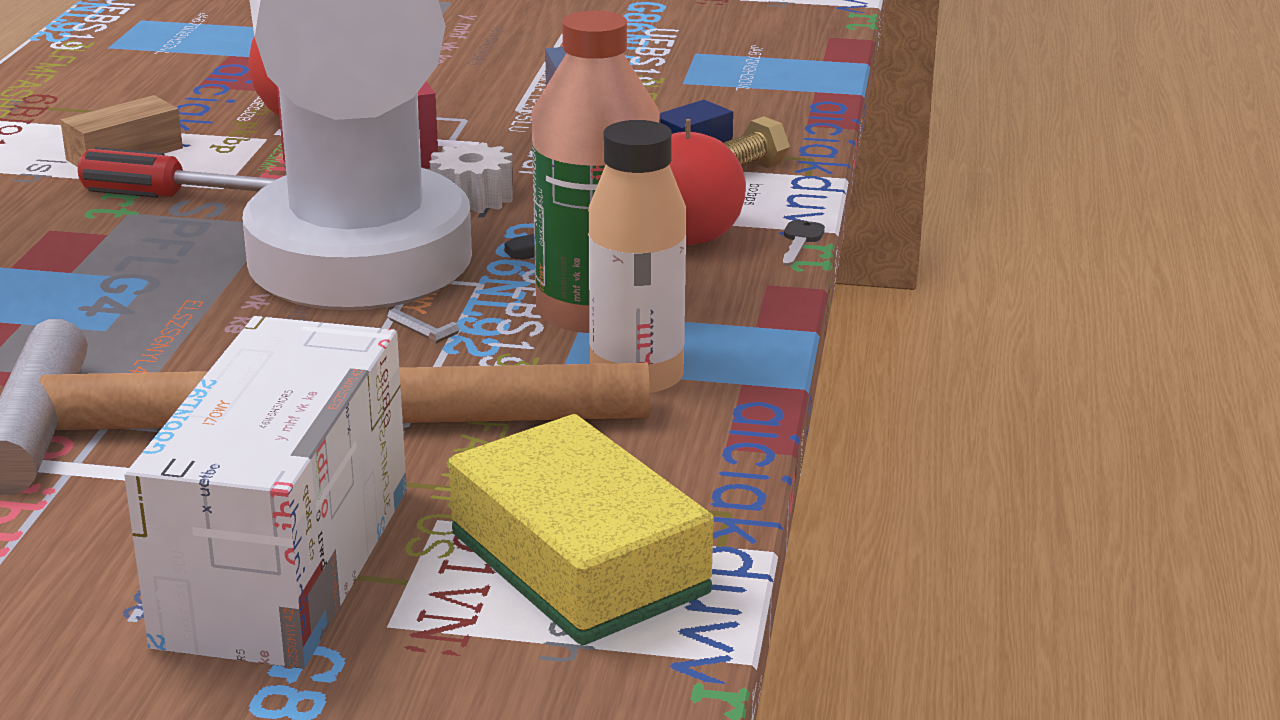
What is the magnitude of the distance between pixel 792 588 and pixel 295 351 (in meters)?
1.407

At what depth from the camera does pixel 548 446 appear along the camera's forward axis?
31.40 inches

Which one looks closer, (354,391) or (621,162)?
(354,391)

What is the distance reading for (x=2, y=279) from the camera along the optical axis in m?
1.014

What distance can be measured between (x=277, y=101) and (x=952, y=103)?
238.1 centimetres

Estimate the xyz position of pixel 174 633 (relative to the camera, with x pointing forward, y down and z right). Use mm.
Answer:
(732, 101, -171)

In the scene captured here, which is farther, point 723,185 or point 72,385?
point 723,185

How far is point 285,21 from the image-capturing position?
0.915 m

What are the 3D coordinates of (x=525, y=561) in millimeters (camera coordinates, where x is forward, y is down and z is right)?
(759, 77, -44)

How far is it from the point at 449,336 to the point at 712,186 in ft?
0.533

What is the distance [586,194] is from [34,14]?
3.153 metres

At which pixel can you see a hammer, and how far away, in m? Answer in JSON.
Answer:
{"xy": [154, 397], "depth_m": 0.866}

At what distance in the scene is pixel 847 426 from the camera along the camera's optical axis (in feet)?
8.006

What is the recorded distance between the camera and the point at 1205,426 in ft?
8.017

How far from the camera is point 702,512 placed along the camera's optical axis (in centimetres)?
75.5

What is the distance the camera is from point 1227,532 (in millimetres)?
2235

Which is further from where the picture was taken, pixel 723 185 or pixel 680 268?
pixel 723 185

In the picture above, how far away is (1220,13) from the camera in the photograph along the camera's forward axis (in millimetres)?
3845

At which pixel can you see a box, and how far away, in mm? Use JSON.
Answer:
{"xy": [269, 491], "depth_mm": 693}
